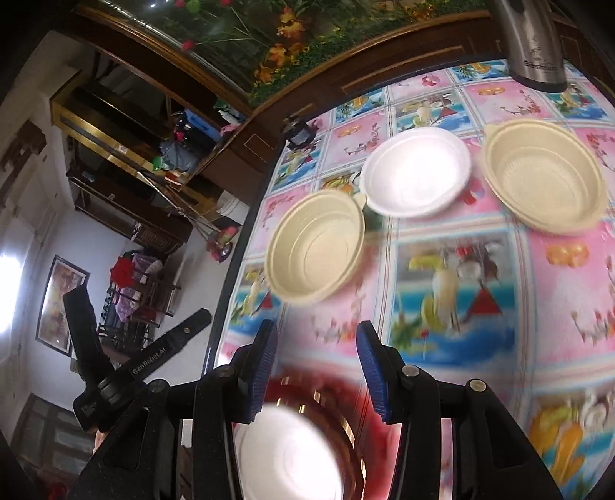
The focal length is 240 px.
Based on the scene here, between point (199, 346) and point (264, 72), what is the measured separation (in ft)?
7.39

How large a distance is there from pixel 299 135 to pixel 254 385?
1.683 ft

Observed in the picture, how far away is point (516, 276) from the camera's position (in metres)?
0.15

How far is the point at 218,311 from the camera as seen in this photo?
439 mm

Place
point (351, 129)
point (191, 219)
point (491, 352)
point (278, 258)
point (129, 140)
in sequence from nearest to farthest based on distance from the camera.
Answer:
point (491, 352) → point (278, 258) → point (351, 129) → point (129, 140) → point (191, 219)

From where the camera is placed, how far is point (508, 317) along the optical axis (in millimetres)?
149

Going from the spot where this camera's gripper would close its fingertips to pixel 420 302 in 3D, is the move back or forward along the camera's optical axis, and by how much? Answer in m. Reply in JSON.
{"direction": "forward", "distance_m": 0.082}

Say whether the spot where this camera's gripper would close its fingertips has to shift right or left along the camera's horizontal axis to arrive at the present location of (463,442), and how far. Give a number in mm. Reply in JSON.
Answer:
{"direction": "right", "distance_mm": 46}

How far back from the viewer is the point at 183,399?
0.07 metres

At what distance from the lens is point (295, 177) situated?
457 millimetres

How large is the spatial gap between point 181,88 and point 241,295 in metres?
1.53

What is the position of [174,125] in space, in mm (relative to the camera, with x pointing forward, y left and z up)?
(1424, 1135, 1136)

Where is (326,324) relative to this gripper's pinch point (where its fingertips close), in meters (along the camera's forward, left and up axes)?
(0.143, -0.013, -0.032)

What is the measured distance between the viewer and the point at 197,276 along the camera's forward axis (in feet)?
8.46

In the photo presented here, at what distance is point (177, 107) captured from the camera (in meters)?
1.31

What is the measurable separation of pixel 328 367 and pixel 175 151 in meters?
1.83

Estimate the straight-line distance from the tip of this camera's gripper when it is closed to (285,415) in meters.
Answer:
0.12

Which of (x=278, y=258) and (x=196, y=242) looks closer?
(x=278, y=258)

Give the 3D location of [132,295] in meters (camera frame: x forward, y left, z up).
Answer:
(2.294, 2.270, -0.378)

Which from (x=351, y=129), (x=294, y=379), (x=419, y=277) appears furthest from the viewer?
(x=351, y=129)

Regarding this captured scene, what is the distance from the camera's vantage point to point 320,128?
48.9 centimetres

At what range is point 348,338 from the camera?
24.6 centimetres

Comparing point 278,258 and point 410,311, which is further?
point 278,258

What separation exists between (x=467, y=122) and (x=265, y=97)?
49.82 inches

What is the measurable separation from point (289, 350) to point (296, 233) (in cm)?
16.2

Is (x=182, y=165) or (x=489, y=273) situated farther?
(x=182, y=165)

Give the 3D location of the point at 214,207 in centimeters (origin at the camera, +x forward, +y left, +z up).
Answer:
(206.5, 94.9, 55.2)
